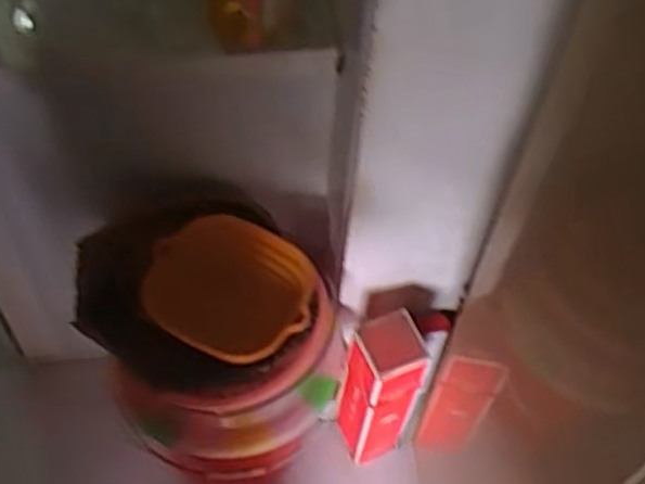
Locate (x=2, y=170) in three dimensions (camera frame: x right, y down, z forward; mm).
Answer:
(-405, -90, 1013)

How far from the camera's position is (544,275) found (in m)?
1.251

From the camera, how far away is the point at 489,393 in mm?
1226

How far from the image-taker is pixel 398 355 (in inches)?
45.59

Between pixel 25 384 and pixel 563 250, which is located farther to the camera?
pixel 25 384

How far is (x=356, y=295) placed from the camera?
1.277m

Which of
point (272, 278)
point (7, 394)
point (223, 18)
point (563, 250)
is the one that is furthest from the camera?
point (7, 394)

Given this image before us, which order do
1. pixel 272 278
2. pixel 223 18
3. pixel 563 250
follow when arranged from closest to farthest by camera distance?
pixel 223 18 < pixel 272 278 < pixel 563 250

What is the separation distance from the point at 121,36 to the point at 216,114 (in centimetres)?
15.1

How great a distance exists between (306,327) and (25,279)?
458mm

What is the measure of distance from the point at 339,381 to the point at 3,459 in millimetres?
770

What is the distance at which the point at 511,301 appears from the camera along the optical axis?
1284mm

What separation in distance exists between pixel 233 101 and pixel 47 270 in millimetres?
411

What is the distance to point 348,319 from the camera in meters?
1.312

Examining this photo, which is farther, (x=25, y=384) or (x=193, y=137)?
(x=25, y=384)

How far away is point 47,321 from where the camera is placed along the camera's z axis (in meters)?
1.290

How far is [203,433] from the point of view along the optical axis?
1123 millimetres

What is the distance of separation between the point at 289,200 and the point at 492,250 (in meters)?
0.339

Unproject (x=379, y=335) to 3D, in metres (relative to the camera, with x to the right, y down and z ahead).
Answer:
(0.086, 0.140, 1.167)

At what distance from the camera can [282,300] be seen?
1.057 m

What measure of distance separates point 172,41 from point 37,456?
1.026 meters

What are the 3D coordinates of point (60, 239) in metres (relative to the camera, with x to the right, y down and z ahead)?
(-0.371, -0.004, 1.127)

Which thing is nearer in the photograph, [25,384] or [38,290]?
[38,290]
